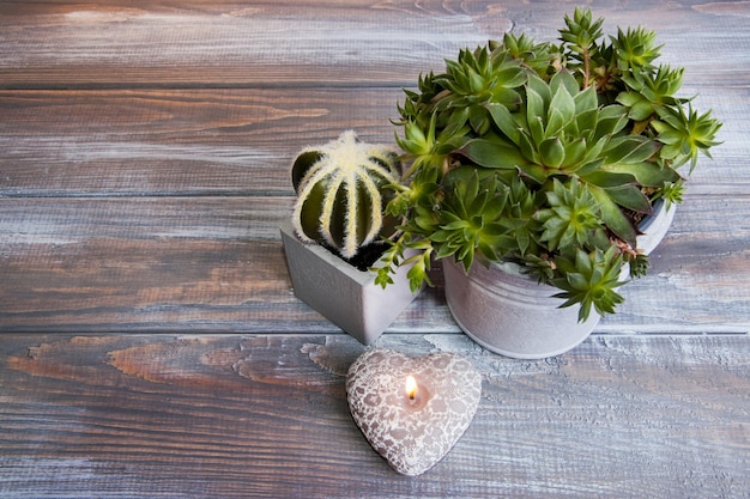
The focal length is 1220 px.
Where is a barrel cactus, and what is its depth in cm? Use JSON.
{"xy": [344, 194], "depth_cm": 68.8}
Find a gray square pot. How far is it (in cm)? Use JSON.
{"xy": [344, 288], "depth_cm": 71.6}
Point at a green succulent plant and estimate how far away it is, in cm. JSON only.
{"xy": [545, 157], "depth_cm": 63.0}
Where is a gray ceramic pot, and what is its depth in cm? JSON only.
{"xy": [525, 304], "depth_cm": 68.7}
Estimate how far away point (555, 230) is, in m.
0.63
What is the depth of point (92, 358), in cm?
75.6
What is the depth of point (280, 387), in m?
0.74
